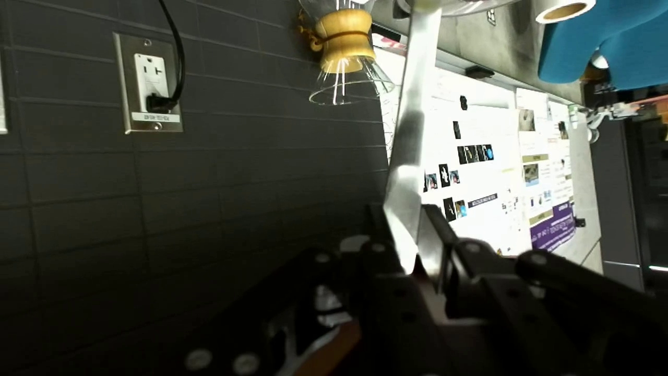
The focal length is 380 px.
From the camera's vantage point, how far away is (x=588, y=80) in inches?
179.03

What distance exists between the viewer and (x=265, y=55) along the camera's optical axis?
0.57 metres

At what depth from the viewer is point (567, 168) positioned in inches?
109.90

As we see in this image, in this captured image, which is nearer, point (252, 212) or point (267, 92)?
point (252, 212)

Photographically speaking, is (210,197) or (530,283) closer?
(530,283)

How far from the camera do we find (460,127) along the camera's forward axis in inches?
56.20

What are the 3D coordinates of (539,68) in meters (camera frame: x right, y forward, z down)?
(1.045, 1.950, -0.608)

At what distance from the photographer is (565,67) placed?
79.83 inches

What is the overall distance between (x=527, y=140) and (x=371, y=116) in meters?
1.61

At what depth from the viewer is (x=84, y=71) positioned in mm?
393

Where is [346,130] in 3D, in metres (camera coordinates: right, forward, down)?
(0.022, 0.693, -0.104)

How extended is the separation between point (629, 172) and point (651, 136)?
2.200ft

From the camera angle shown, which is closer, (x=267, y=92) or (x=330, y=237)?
(x=267, y=92)

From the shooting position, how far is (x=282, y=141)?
57.8 cm

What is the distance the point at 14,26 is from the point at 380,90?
0.49 metres

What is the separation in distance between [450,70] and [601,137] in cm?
423.0

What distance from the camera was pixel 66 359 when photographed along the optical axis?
359mm

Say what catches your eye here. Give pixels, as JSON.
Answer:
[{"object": "knife", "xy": [408, 141]}]
